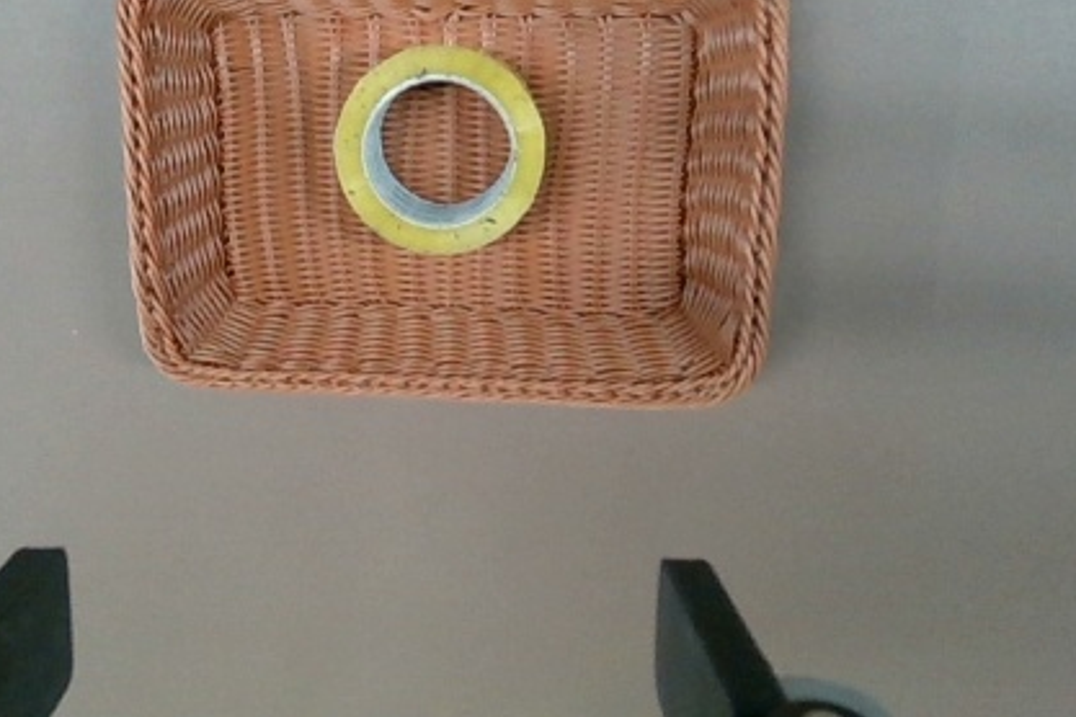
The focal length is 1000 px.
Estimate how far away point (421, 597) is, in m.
0.644
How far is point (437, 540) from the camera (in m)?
0.636
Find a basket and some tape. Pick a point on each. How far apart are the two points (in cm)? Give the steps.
Basket: pixel (447, 377), depth ≈ 55.4 cm
Tape: pixel (370, 176), depth ≈ 54.5 cm
Offset in the image plane ≈ 11.8 cm
Depth offset = 55.4 - 54.5 = 0.9 cm
Distance = √(offset in the image plane² + depth offset²) = √(11.8² + 0.9²) = 11.8 cm
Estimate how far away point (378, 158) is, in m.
0.567
